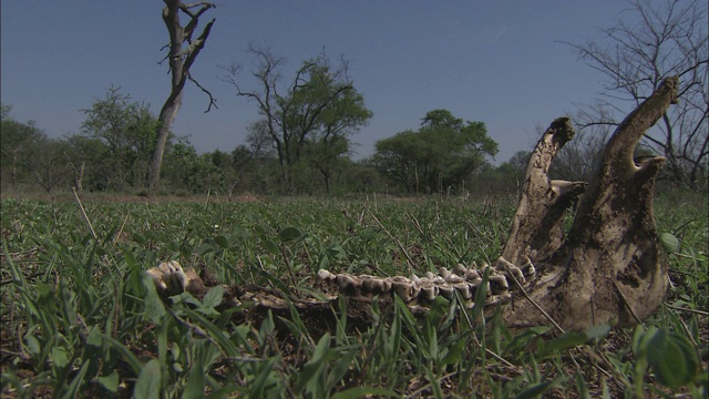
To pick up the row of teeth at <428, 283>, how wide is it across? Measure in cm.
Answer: The breadth of the row of teeth at <428, 283> is about 2.2 centimetres.
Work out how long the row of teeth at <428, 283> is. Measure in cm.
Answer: Judging from the image, the row of teeth at <428, 283> is about 15.0 centimetres long.
